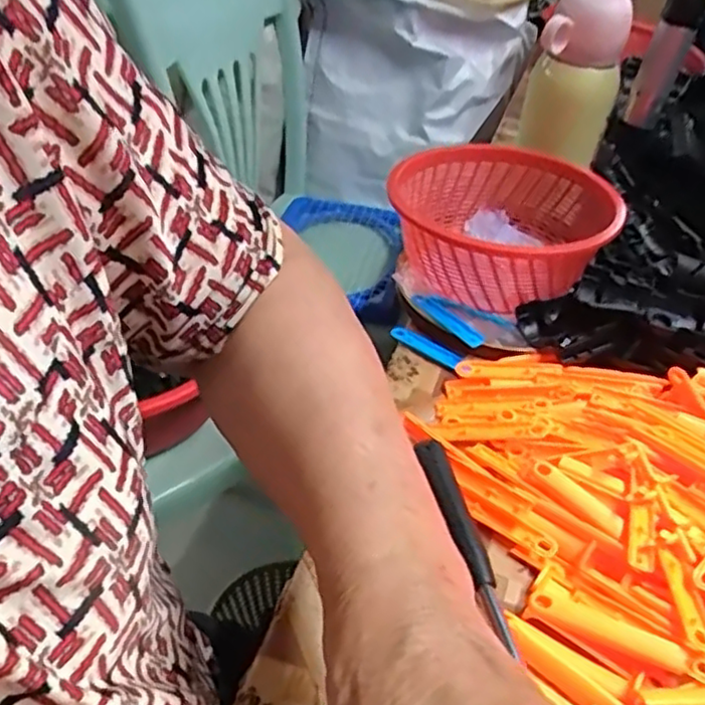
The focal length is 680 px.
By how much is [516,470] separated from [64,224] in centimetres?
28.7

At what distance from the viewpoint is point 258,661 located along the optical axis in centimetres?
31.8

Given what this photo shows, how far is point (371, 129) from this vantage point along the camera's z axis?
1249mm

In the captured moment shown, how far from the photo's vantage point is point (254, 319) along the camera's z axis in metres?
0.32

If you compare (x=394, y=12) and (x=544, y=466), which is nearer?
(x=544, y=466)

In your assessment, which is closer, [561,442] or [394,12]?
[561,442]

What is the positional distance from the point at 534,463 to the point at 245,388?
7.43 inches

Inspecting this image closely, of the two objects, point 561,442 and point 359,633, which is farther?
point 561,442

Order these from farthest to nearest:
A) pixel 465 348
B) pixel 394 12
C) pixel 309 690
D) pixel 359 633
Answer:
pixel 394 12 > pixel 465 348 > pixel 309 690 > pixel 359 633

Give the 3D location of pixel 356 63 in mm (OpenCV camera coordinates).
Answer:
(9, -493, 1206)

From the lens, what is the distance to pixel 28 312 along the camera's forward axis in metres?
0.21

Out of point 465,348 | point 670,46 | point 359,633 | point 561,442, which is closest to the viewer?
point 359,633

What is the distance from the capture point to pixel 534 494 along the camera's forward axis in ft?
1.28

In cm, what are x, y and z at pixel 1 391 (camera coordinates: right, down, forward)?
(-9.9, 1.1, 19.9)

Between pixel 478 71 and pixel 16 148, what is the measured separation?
3.643ft

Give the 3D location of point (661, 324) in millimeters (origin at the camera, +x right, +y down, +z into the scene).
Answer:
(222, -20, 481)

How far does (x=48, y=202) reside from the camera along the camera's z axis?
8.73 inches

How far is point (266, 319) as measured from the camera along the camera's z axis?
320mm

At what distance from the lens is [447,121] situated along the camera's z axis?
3.947ft

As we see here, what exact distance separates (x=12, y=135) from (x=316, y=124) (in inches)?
44.65

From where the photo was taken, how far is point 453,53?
116.1cm

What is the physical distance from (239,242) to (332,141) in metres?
1.03

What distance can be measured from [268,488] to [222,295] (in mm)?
91
